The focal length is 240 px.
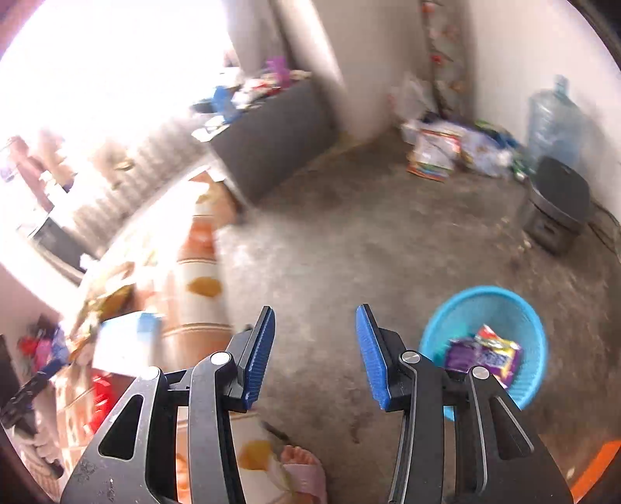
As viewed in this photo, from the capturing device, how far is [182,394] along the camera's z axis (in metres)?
0.061

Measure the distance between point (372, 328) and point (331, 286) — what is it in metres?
0.627

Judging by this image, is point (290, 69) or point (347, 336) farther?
point (290, 69)

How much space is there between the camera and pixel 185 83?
1492 mm

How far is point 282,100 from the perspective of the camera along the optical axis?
894 millimetres

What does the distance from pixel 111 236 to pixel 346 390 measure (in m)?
2.666

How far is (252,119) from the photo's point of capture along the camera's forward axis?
87.5cm

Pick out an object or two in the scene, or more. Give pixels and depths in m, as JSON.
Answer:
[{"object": "blue basket", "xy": [439, 330], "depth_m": 0.348}, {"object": "purple packet", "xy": [481, 355], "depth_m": 0.346}]

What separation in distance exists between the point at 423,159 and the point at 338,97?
50.5 centimetres

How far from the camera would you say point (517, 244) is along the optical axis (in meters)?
0.554

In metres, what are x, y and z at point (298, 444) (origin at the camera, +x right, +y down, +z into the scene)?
(-0.044, 0.482, 0.479)

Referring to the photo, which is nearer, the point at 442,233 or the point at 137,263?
the point at 137,263

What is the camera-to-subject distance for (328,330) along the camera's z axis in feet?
2.100

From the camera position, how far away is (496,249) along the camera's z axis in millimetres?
579

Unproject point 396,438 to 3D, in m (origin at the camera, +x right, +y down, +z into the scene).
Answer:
(0.190, 0.428, 0.421)

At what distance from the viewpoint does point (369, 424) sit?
0.464 m

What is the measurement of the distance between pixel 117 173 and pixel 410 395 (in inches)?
104.70

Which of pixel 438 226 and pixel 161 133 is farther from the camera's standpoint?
pixel 161 133
